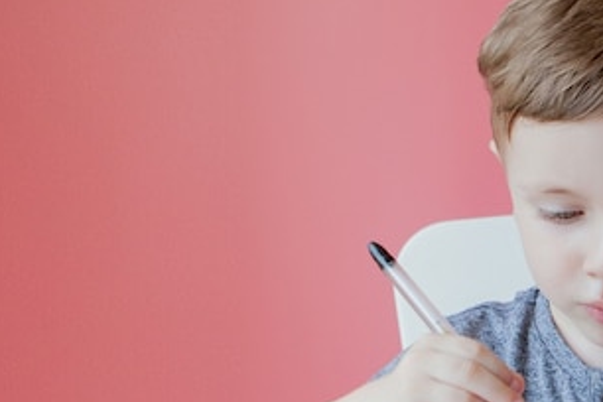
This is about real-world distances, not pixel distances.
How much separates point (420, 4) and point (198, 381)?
0.57 meters

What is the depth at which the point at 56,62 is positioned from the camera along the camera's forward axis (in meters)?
2.00

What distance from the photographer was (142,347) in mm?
1973

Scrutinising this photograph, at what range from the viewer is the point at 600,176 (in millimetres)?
951

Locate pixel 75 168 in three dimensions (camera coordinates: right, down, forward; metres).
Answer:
(-0.30, -0.04, 1.99)

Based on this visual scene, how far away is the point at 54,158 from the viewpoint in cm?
199

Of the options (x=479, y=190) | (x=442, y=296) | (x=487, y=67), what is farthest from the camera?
(x=479, y=190)

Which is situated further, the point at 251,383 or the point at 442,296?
the point at 251,383

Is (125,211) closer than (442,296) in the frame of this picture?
No

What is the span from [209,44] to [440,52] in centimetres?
31

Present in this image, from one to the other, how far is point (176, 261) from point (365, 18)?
406 mm

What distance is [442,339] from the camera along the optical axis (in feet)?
2.96

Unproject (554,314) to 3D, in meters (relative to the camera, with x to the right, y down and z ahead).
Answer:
(0.21, 0.09, 1.19)

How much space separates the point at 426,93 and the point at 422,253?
62 centimetres

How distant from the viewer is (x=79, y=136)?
199 centimetres

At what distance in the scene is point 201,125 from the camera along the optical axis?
1.98 metres

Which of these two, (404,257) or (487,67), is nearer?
(487,67)

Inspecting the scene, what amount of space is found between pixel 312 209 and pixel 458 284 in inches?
25.3

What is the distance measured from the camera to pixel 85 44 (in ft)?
6.57

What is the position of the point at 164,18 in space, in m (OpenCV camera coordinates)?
(-0.18, -0.24, 2.00)

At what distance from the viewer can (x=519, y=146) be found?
1.02m

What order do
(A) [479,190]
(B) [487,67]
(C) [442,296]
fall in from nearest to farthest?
(B) [487,67], (C) [442,296], (A) [479,190]

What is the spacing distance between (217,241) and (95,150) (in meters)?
0.20
